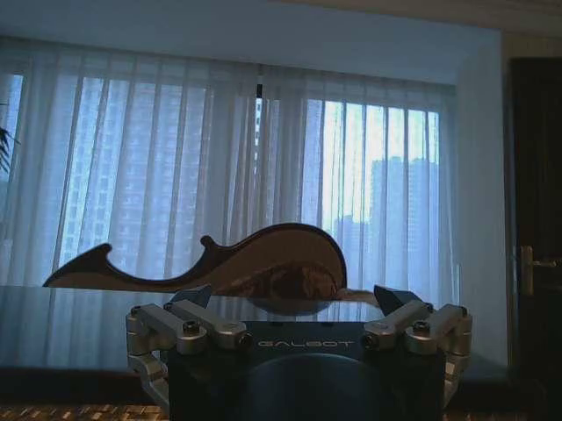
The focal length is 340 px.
Is point (526, 306) less than 99 cm from the camera? Answer: no
Would you say point (83, 46) sits under 100 cm away from the camera? Answer: no
Hey, which is nearer the camera, point (519, 47) or point (397, 129)? Answer: point (519, 47)
is point (218, 99) more distant from the lens than point (356, 30) Answer: yes
Estimate how far from the lens point (406, 123) is. Answer: about 285 cm
Compute the norm of the vector from point (218, 99) to point (356, 30). Answer: about 115 cm
Can you estimate how far point (397, 129) is from point (526, 306)? Answer: about 165 cm
